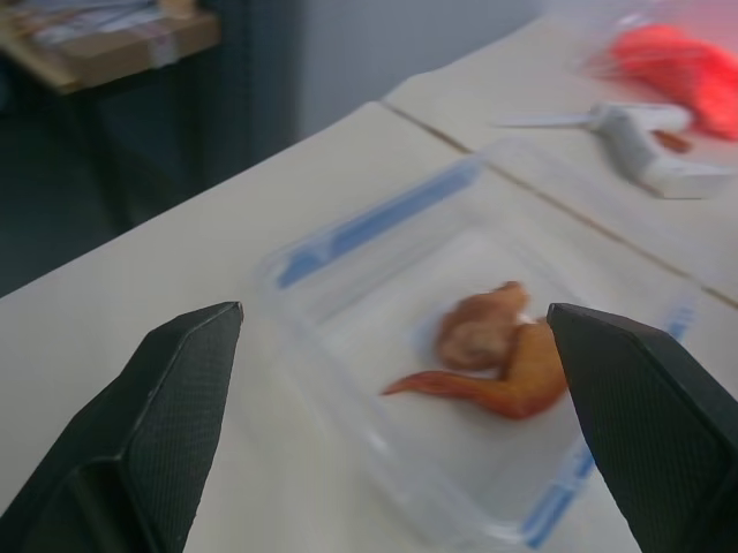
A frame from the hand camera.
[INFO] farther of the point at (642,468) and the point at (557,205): point at (557,205)
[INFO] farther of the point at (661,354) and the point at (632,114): point at (632,114)
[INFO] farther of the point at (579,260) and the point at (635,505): point at (579,260)
